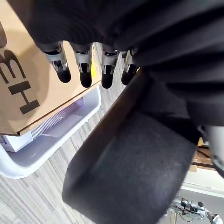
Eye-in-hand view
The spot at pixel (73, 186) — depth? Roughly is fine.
approx. 7 cm
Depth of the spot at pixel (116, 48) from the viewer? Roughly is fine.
approx. 8 cm
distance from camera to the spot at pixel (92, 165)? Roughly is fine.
approx. 7 cm
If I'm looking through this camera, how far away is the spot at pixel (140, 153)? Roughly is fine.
approx. 8 cm
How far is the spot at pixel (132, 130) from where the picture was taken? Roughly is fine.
approx. 8 cm
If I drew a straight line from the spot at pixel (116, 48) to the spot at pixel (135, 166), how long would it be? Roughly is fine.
approx. 6 cm
